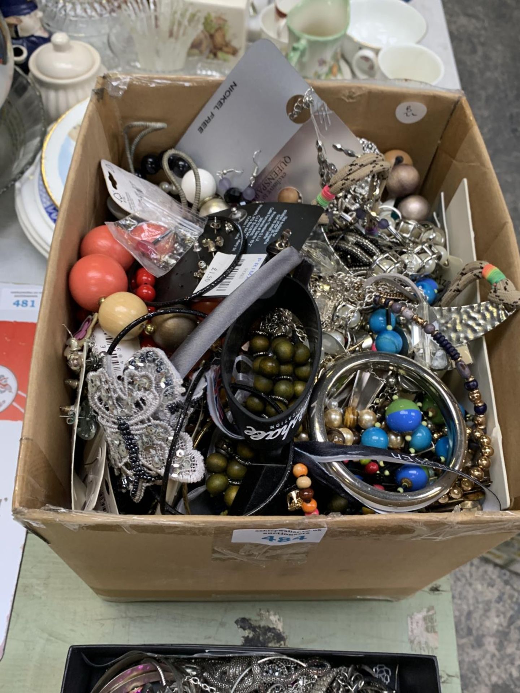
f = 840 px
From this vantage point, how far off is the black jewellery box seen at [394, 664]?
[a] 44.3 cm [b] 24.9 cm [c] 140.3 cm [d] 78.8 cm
a

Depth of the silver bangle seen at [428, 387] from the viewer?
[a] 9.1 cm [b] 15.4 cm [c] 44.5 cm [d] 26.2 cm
c

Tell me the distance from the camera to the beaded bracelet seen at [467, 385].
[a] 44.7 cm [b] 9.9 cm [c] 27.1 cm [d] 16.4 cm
a

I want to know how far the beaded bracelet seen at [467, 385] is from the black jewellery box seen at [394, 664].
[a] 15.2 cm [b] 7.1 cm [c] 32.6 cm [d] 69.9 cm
a

